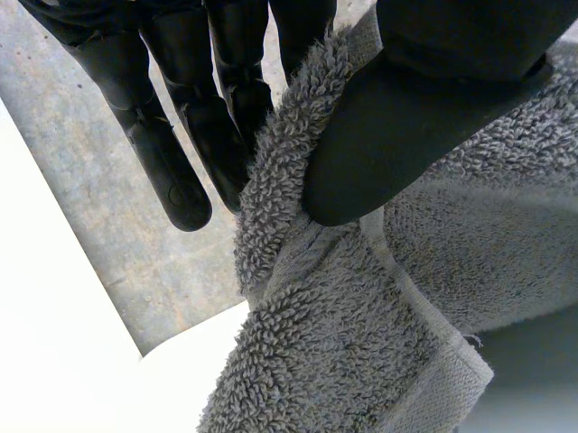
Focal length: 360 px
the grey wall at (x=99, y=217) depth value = 24.7 inches
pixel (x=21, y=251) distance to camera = 18.4 inches
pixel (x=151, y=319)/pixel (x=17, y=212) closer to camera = Pixel (x=17, y=212)
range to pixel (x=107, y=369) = 20.4 inches
